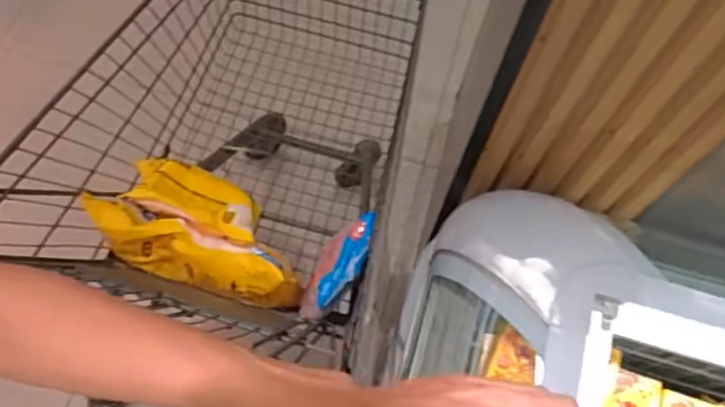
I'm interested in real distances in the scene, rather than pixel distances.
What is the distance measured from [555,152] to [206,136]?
644 millimetres

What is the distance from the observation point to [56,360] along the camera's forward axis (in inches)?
14.89

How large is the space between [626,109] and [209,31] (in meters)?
0.72

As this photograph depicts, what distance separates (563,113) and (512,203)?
11.6 centimetres

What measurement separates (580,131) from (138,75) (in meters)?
0.62

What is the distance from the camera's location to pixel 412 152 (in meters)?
1.61

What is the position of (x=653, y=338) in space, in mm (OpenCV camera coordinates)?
(284, 132, 629)

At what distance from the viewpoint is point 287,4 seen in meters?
1.12

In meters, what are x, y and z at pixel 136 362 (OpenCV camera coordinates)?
(-0.138, 0.097, 0.383)

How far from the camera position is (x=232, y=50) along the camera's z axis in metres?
1.17

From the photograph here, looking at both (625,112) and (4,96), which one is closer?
(625,112)

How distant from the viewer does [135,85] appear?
0.93 m

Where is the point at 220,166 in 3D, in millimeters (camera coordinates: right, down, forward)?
(-256, -68, 1148)

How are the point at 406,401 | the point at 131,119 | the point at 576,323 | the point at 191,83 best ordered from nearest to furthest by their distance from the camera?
1. the point at 406,401
2. the point at 576,323
3. the point at 131,119
4. the point at 191,83

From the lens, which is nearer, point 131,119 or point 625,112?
point 625,112

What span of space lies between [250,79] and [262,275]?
464mm

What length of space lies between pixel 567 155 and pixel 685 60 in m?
0.19

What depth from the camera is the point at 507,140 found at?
2.455 ft

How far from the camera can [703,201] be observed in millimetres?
727

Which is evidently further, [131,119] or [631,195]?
[131,119]

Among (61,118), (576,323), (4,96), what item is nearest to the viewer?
(576,323)

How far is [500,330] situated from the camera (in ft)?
2.80

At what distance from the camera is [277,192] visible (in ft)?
3.63
